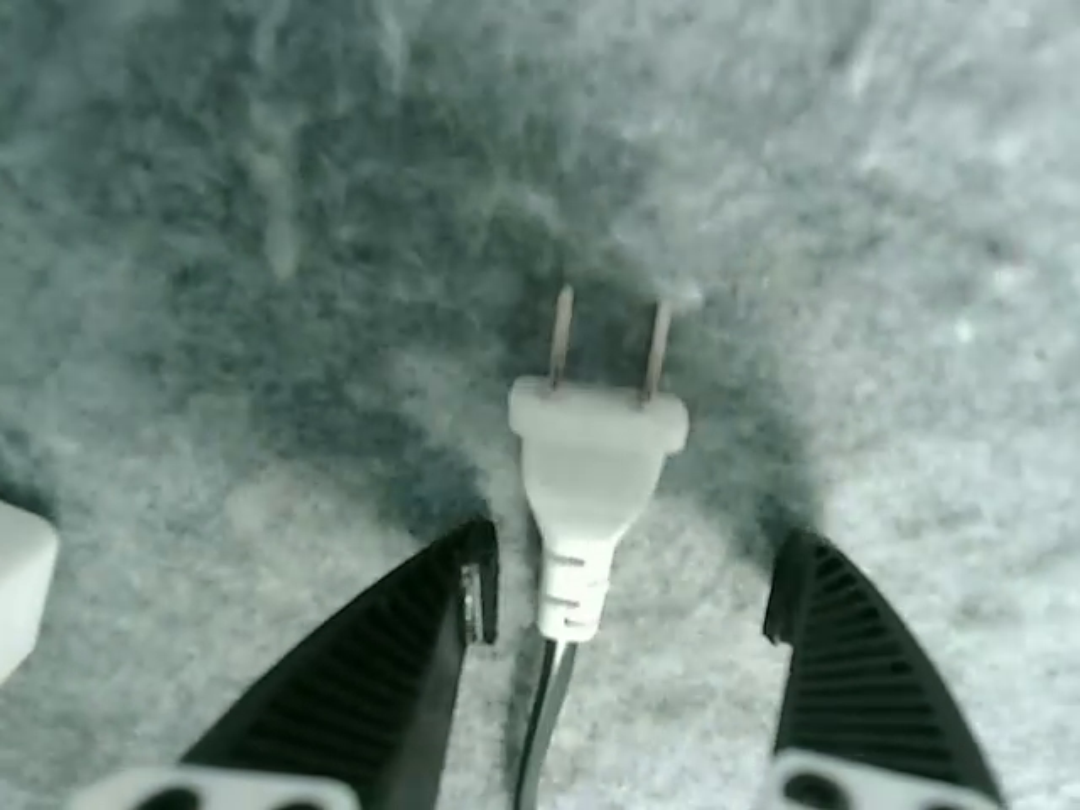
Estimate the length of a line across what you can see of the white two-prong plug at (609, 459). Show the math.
Physical size: about 2.3 cm
Opposite edges: (522, 472), (680, 449)
Size in pixels = sqrt((680 - 522)^2 + (472 - 449)^2) = 160 px
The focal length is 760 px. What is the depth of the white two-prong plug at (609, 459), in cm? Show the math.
Distance = focal length * physical size / size in pixels = 760 * 2.3 / 160 = 10.9 cm
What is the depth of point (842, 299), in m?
0.101
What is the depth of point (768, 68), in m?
0.091
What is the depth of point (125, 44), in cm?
9.0
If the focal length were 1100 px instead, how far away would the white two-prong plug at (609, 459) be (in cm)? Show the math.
Distance = focal length * physical size / size in pixels = 1100 * 2.3 / 160 = 15.8 cm
